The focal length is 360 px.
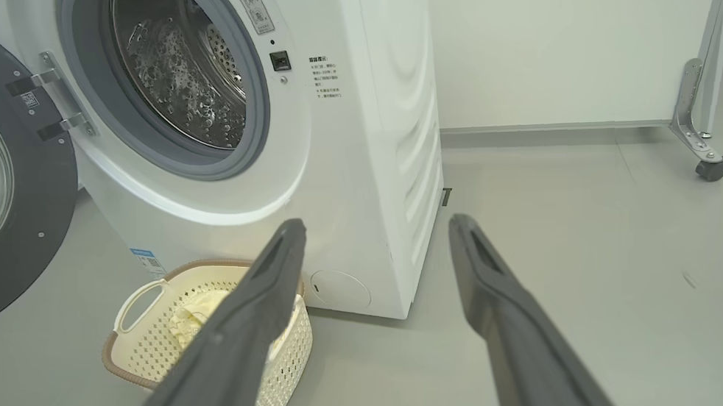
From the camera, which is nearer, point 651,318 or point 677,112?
point 651,318

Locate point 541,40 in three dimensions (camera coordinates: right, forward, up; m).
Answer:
(0.449, 0.868, 0.406)

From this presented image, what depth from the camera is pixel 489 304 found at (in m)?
0.082

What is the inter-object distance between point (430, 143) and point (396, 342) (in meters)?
0.378

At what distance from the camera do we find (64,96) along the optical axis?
55.1 centimetres

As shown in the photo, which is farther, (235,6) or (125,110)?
(125,110)

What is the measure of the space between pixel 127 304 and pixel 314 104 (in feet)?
1.503

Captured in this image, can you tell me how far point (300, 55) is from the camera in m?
0.381

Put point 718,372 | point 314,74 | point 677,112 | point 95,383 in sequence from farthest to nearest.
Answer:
point 677,112 > point 95,383 > point 718,372 > point 314,74

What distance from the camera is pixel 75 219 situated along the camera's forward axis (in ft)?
4.072

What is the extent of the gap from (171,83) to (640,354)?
82.1 cm

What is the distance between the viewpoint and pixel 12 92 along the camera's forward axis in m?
0.497

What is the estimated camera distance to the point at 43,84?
53.0cm

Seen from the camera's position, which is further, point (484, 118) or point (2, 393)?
point (484, 118)

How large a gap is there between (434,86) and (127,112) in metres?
0.546

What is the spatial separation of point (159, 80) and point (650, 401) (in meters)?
0.839

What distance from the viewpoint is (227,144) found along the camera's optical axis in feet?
1.851

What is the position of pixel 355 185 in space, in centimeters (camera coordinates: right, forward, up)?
(-0.9, 46.9, 2.3)

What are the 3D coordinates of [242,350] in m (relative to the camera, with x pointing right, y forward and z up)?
(-0.023, 0.072, -0.028)

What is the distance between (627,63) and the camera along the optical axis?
843 mm

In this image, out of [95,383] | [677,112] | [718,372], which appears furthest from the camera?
[677,112]

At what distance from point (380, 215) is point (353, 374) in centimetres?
28.1

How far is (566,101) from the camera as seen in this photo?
939 millimetres
